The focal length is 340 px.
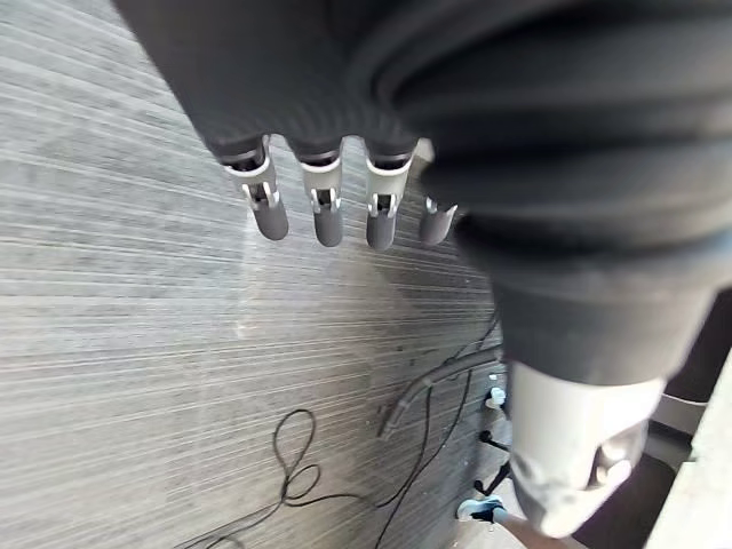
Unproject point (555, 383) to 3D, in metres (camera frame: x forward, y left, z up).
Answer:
(0.064, -0.033, -0.018)

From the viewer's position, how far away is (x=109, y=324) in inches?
23.22

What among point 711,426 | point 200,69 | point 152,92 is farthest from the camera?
point 152,92

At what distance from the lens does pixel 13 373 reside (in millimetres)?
518

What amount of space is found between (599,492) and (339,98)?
97 mm

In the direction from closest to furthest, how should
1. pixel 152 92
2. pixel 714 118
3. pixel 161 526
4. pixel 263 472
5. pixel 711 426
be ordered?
pixel 714 118, pixel 711 426, pixel 152 92, pixel 161 526, pixel 263 472

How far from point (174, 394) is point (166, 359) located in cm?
7.8

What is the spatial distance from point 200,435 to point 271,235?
0.756m

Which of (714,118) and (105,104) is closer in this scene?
(714,118)

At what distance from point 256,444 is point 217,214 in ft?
1.885

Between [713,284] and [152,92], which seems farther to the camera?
[152,92]

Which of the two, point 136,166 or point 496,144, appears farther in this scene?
point 136,166

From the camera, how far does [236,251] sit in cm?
71.1

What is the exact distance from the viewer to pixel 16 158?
1.521 ft

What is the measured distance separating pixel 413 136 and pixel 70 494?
87.9 centimetres

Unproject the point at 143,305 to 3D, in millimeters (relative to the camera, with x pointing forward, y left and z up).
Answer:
(620, 417, -39)

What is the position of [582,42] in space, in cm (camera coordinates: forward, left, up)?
(3.9, -2.3, 2.7)

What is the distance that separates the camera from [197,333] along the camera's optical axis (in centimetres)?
69.8

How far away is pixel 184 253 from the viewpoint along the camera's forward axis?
64.5 centimetres

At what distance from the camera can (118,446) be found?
25.53 inches

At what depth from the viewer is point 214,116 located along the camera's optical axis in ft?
0.251

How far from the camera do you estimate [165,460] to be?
718mm

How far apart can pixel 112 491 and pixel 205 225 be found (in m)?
0.540
